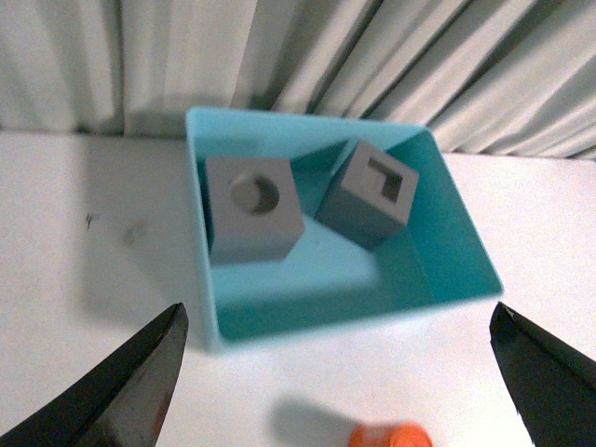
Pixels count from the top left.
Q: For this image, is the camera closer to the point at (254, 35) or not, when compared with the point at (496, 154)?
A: yep
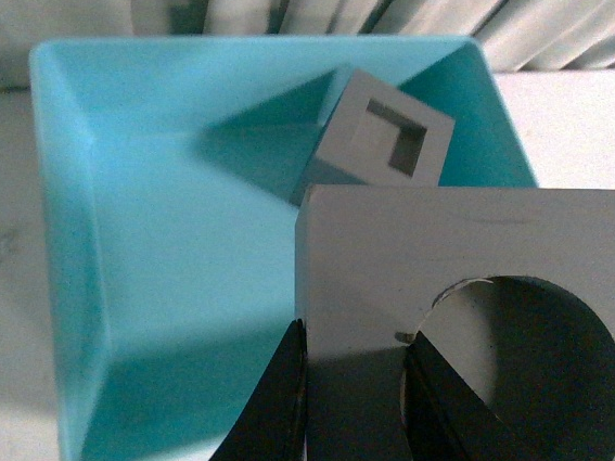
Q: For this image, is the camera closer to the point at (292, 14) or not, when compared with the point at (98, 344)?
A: nope
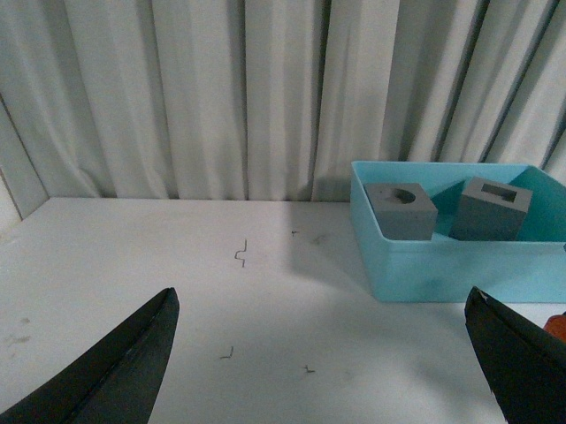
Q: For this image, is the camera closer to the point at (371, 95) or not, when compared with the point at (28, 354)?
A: nope
